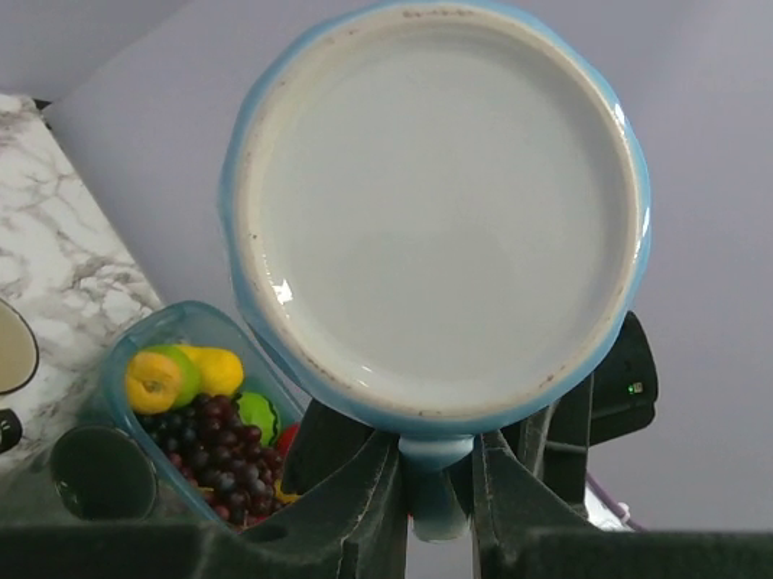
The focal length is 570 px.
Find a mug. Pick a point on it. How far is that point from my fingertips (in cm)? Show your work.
Where the fingertips would meet: at (441, 425), depth ≈ 14.9 cm
Mug: at (435, 186), depth ≈ 10.2 cm
Forward = object depth − fingertip depth = 10.2 − 14.9 = -4.7 cm
Right of the fingertips ≈ 0.1 cm
Down from the fingertips ≈ -4.9 cm
Distance = √(forward² + right² + down²) = √((-4.7)² + 0.1² + (-4.9)²) = 6.8 cm
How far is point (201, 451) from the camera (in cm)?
56.8
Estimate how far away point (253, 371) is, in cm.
71.1
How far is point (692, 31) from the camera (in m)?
0.62
